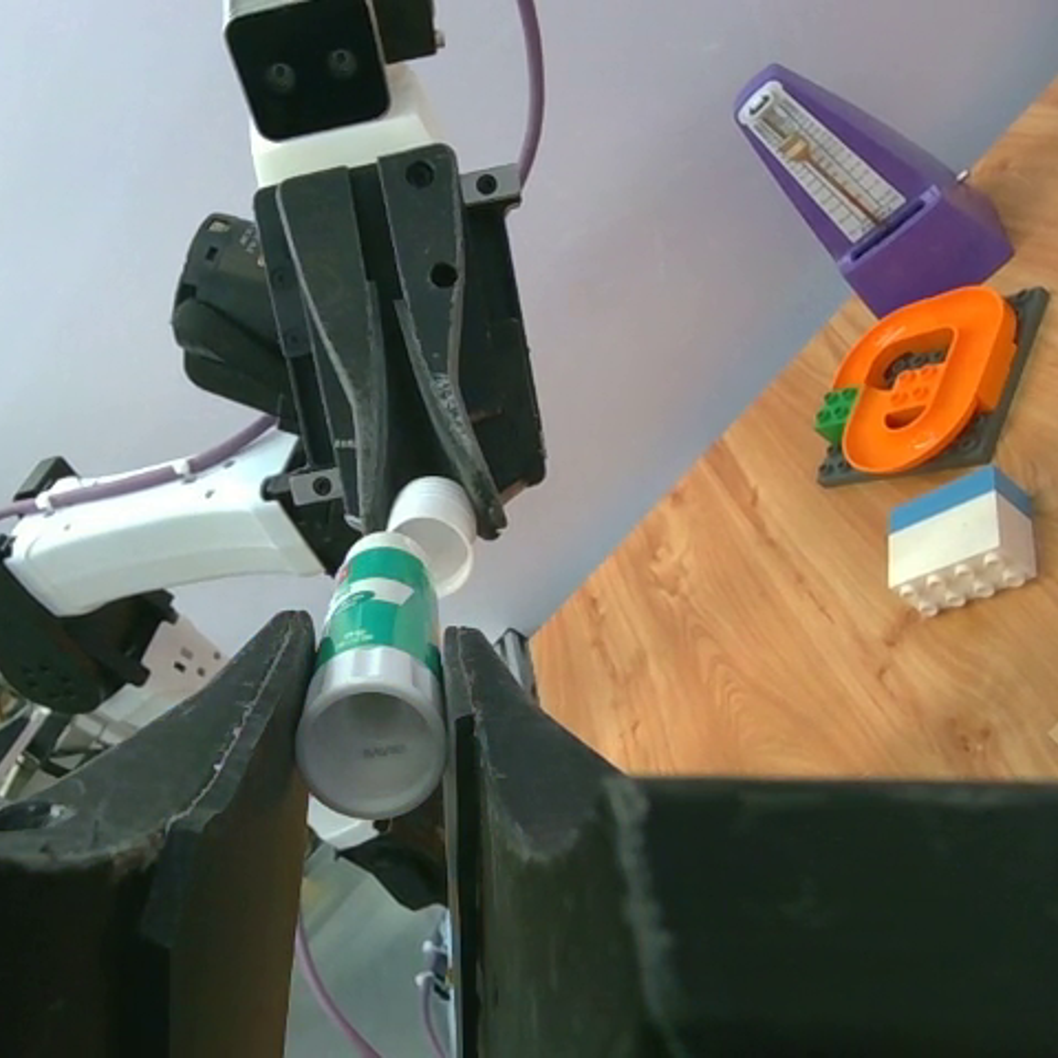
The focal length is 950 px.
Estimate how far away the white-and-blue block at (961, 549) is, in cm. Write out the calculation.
Real span: about 6.3 cm
Opposite edges: (940, 490), (979, 598)
Apparent span = sqrt((979 - 940)^2 + (598 - 490)^2) = 115 px
Depth = focal length * real span / apparent span = 950 * 6.3 / 115 = 52.0 cm
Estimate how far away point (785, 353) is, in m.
0.837
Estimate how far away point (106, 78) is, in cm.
72.6
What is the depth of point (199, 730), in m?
0.097
